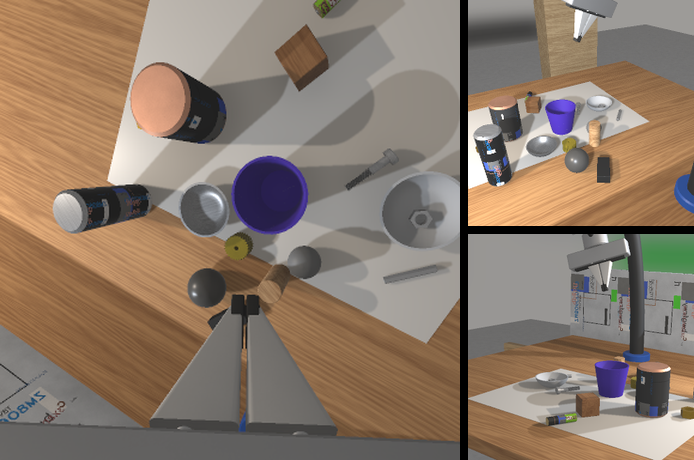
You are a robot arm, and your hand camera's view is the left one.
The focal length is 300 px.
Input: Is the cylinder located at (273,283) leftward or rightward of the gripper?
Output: right
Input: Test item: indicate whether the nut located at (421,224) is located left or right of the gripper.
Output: right
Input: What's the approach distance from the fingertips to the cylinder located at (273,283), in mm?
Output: 165 mm
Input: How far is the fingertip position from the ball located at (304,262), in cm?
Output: 21.9 cm
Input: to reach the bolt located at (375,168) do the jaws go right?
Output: yes
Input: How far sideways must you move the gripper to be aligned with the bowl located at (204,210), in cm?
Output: 6.4 cm to the left
